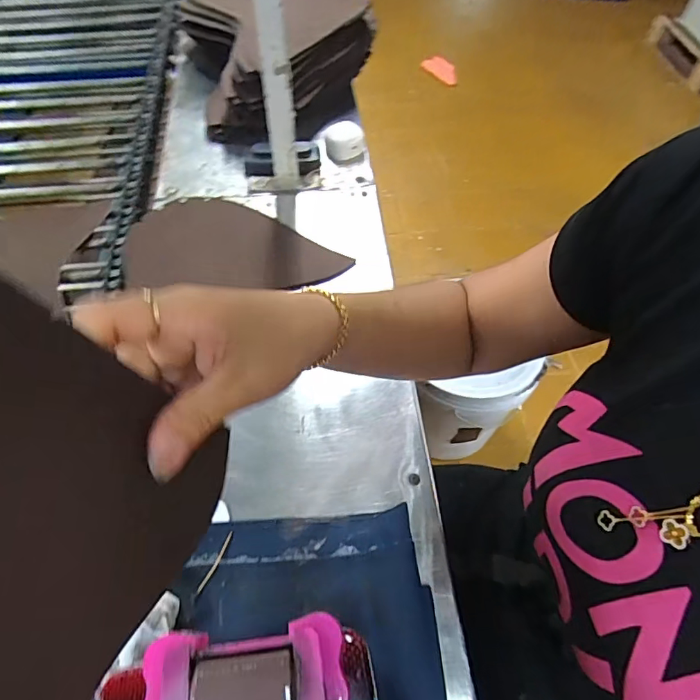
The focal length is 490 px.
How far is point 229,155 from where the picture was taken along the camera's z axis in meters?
0.719

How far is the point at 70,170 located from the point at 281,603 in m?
0.670

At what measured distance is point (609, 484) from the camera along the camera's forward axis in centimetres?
25.2

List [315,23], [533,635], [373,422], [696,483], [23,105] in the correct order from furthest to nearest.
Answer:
[315,23], [23,105], [373,422], [533,635], [696,483]

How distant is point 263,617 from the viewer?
0.378 m

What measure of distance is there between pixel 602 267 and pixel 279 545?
32.1 centimetres

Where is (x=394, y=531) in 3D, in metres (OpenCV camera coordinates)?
(0.037, 0.152, 0.408)

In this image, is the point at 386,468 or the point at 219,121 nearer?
the point at 386,468

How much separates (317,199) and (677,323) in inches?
20.41

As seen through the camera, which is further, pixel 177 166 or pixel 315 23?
pixel 315 23

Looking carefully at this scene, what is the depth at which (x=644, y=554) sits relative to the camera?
230 mm

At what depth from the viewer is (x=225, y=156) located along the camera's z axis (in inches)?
28.34

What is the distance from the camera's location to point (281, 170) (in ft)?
2.159

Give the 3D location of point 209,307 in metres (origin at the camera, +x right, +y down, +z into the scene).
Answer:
(-0.059, -0.018, 0.205)

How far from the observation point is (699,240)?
229 mm

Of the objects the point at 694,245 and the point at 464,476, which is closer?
the point at 694,245

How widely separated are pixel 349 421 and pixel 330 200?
333mm

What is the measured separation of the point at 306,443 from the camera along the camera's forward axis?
0.471 metres

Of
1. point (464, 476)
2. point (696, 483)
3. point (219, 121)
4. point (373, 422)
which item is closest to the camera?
point (696, 483)

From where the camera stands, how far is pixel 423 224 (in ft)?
5.764

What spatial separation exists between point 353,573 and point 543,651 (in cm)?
16.2

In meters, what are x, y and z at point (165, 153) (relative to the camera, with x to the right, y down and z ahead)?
(-0.270, -0.286, 0.719)

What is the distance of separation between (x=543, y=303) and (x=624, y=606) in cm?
20.3
